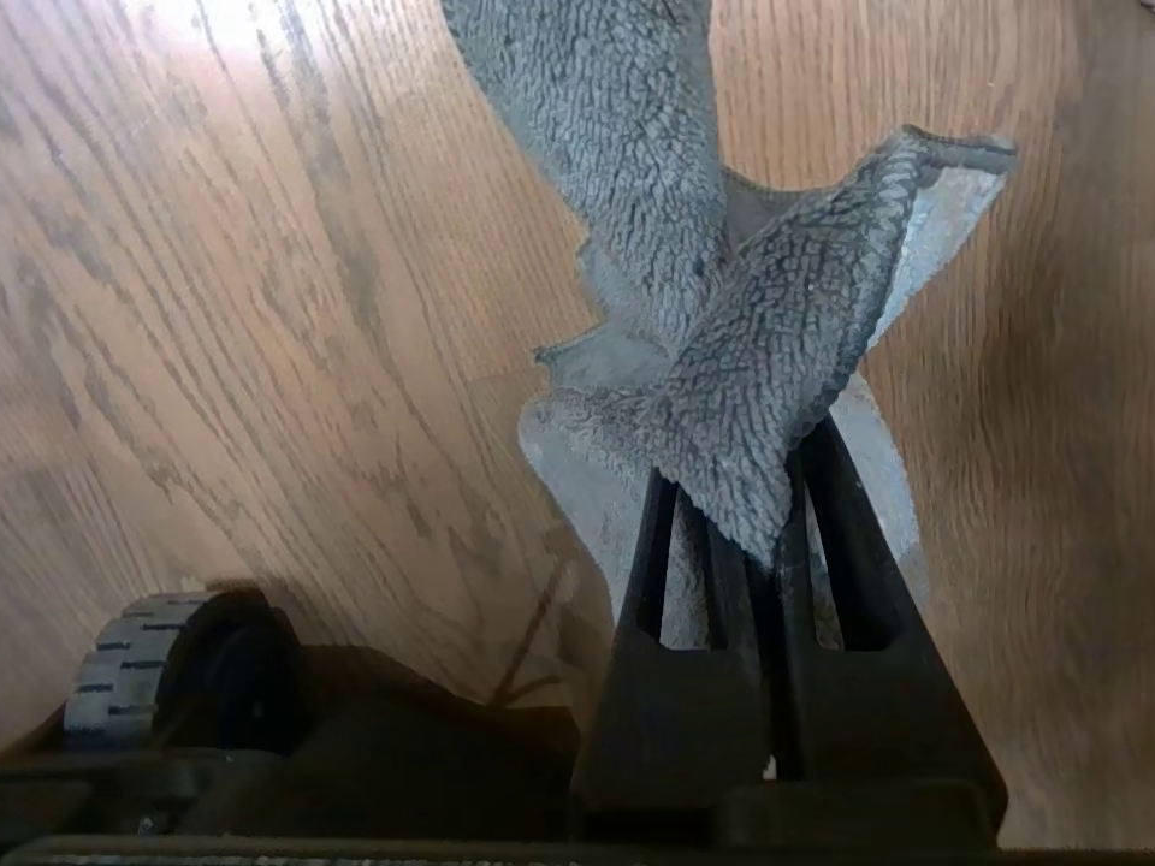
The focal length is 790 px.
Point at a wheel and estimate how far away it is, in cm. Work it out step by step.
Position in the image: (189, 669)
Edge pixels: (80, 668), (297, 672)
Size in the image = √((297 − 80)² + (672 − 668)²) = 217 px
Real size ≈ 12.6 cm
Depth = focal length × real size ÷ size in the image = 790 × 12.6 ÷ 217 = 45.9 cm
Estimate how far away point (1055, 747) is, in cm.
57.2
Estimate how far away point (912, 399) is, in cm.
46.0
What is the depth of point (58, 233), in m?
0.438
